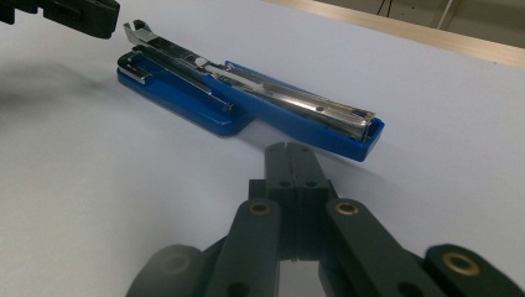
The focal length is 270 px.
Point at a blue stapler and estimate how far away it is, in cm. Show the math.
Position in the image: (221, 95)
Edges: (230, 135), (255, 72)
Size in the image = √((255 − 230)² + (135 − 72)²) = 68 px
True size ≈ 4.4 cm
Distance from the camera = focal length × true size / size in the image = 270 × 4.4 / 68 = 17.5 cm
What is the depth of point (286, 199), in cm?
7.1
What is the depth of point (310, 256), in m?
0.073
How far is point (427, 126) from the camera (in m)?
0.186
